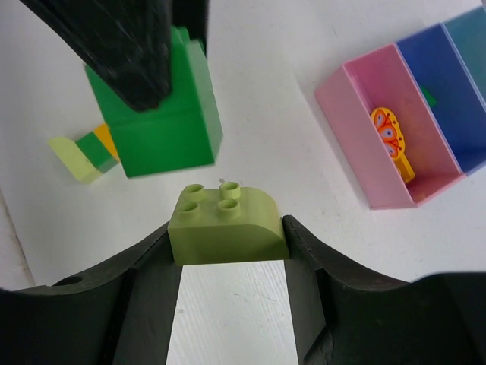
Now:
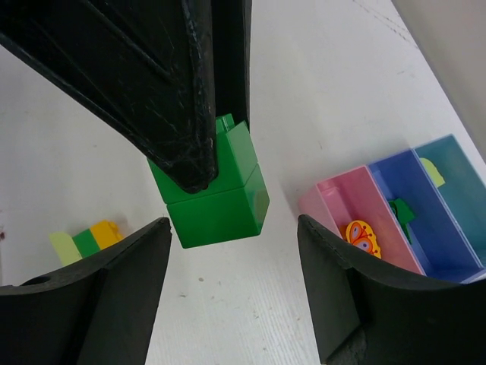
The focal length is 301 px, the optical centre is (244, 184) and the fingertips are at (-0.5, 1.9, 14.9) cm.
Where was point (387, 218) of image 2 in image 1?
[416, 100]
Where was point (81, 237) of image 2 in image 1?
[85, 141]
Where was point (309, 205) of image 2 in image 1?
[331, 94]
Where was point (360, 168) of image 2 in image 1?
[388, 46]
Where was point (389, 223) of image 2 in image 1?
[418, 105]
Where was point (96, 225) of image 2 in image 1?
[100, 127]
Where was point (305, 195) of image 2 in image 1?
[325, 83]
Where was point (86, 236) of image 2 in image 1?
[90, 139]
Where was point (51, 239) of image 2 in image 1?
[51, 145]
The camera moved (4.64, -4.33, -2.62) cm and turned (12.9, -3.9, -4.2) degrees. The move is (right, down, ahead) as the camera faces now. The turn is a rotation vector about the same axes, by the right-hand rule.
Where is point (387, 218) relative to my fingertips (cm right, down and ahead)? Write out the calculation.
Same point in image 1: (416, 100)
Lens distortion: small
Corrected for the turn = (416, 100) rotated by (-12.9, 3.9, 4.2) degrees = (442, 181)
Parallax in x = 442 - 387 = 55 px
Pixels from centre = 442 - 244 = 198 px
Depth = (focal length × move right - pixels from centre × move ahead) / parallax = (301 × 4.64 - 198 × (-2.62)) / 55 = (1396.64 - (-518.76)) / 55 = 1915.4 / 55 = 34.8 cm
Right of the camera = (x - centre x) × depth / focal length = (387 - 244) × 34.8 / 301 = 16.5 cm
Down from the camera = (y - centre y) × depth / focal length = (218 - 184) × 34.8 / 301 = 3.9 cm
Offset = (right, down, depth) - fingertips = (16.5, 3.9, 34.8) - (-0.5, 1.9, 14.9) = (17.0, 2.0, 19.9) cm
Between the fingers? no
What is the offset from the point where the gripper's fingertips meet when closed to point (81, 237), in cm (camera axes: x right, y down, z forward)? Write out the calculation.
Same point in image 1: (85, 141)
Lens distortion: small
Corrected for the turn = (85, 141) rotated by (-12.9, 3.9, 4.2) degrees = (113, 199)
Parallax in y = 199 - 237 = -38 px
Pixels from centre = 199 - 184 = 15 px
Depth = (focal length × move down - pixels from centre × move ahead) / parallax = (301 × (-4.33) - 15 × (-2.62)) / (-38) = (-1303.33 - (-39.3)) / (-38) = -1264.03 / (-38) = 33.3 cm
Right of the camera ≈ -18.3 cm
Down from the camera ≈ 5.9 cm
Offset = (right, down, depth) - fingertips = (-18.3, 5.9, 33.3) - (-0.5, 1.9, 14.9) = (-17.8, 4.0, 18.4) cm
Between the fingers? no
